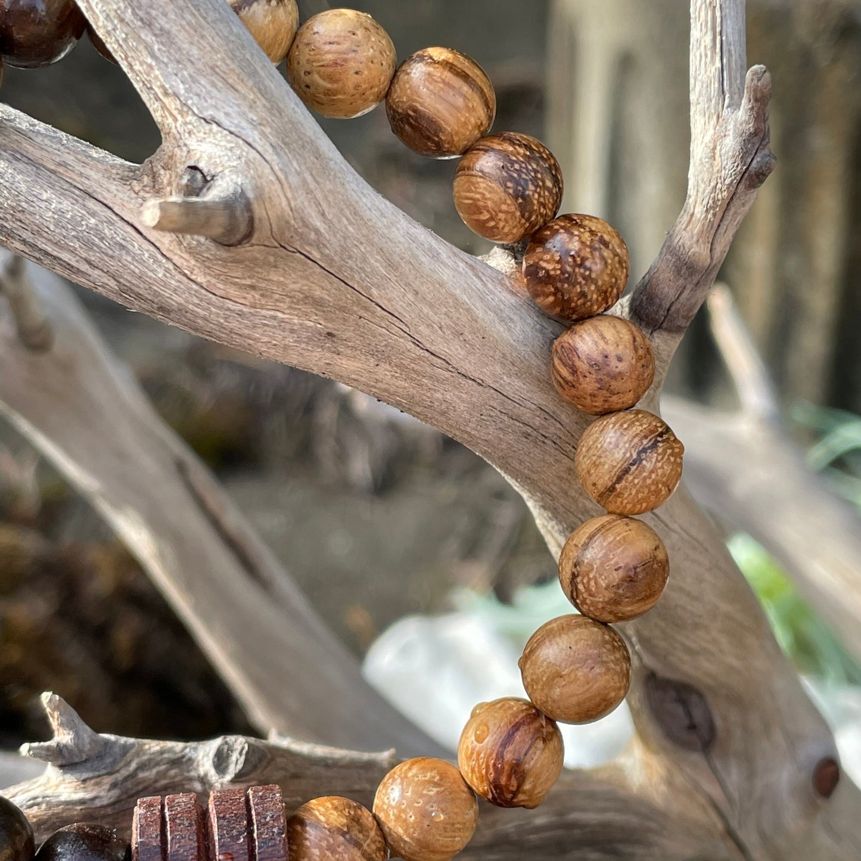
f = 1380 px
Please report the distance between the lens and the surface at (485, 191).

About 0.094 metres

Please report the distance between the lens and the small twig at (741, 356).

About 0.156 metres

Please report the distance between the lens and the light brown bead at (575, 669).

About 0.095 metres

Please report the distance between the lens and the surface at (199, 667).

About 0.184 metres

